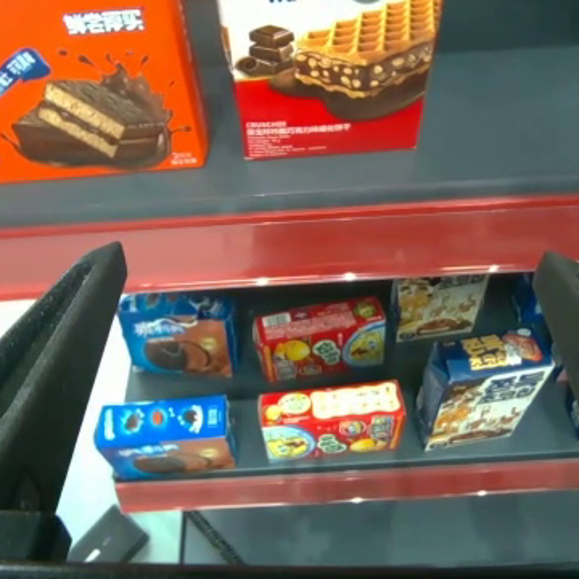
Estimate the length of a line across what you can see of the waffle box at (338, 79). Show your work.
Actual size ≈ 9.0 cm
Edges: (234, 79), (427, 79)
Size in pixels = 427 - 234 = 193 px
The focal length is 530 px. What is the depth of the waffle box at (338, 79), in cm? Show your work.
Distance from the camera = focal length * actual size / size in pixels = 530 * 9.0 / 193 = 24.7 cm
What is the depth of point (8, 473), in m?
0.077
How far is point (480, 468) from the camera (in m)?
0.556
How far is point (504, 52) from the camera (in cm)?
34.3
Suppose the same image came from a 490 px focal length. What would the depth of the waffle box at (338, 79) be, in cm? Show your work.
Distance from the camera = focal length * actual size / size in pixels = 490 * 9.0 / 193 = 22.8 cm
